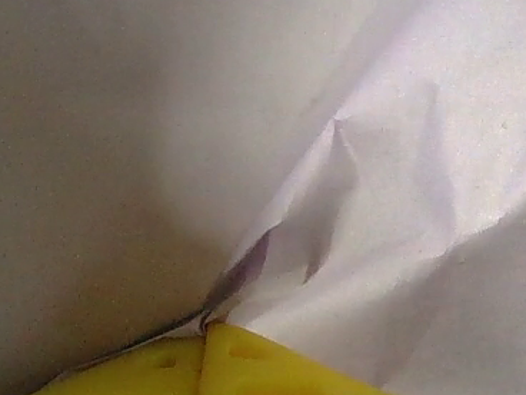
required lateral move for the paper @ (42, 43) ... Left
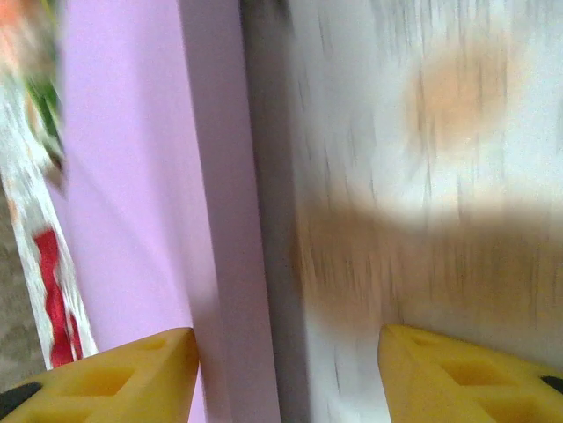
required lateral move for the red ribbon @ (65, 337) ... Left
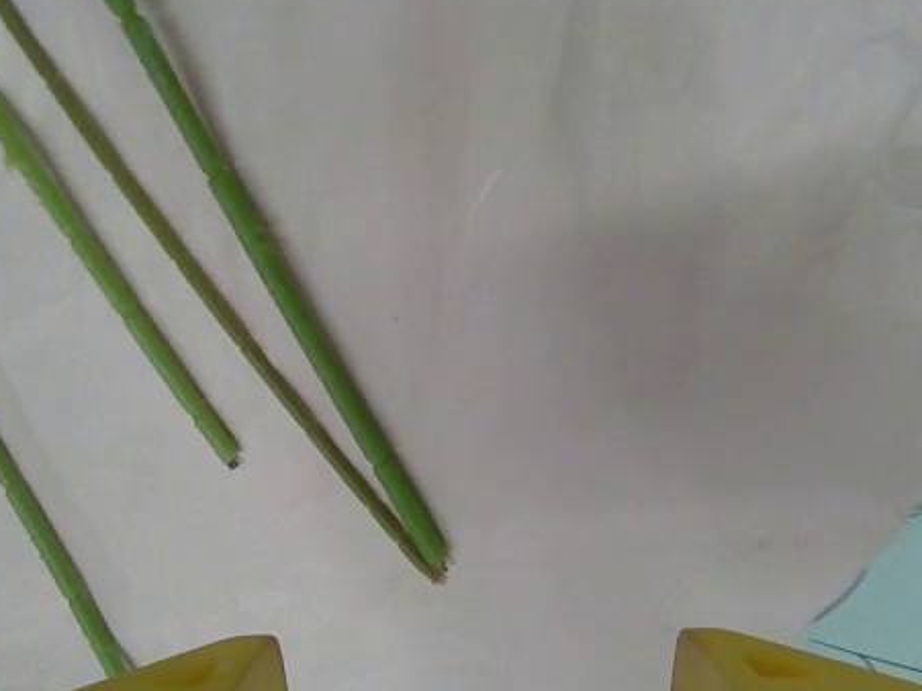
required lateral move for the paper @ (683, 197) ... Right
